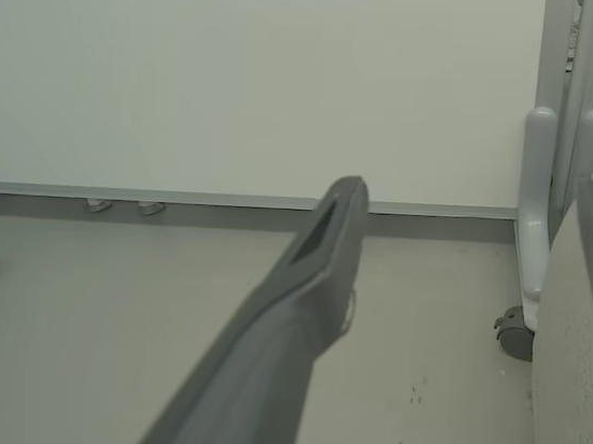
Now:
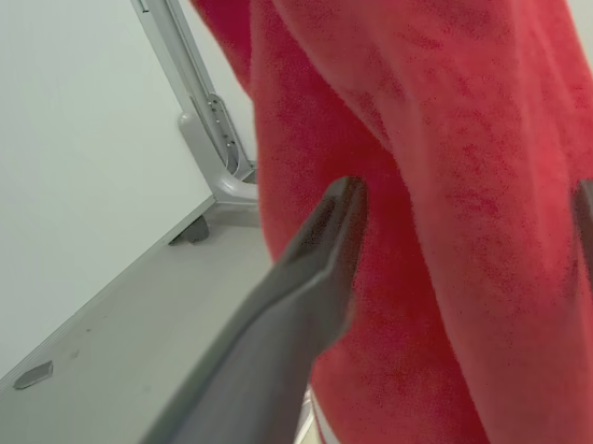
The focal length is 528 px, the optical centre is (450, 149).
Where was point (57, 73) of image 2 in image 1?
out of view
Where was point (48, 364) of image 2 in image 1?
out of view
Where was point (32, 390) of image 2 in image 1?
out of view
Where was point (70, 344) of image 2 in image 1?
out of view
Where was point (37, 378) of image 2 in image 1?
out of view
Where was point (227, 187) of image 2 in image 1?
out of view
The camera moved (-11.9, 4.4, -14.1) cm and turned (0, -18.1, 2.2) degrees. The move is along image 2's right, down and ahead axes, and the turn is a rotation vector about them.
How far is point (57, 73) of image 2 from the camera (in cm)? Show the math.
Same point in image 1: out of view, so can't triangulate
Estimated depth ≈ 74.9 cm
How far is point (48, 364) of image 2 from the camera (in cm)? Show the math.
Same point in image 1: out of view, so can't triangulate
Estimated depth ≈ 81.5 cm
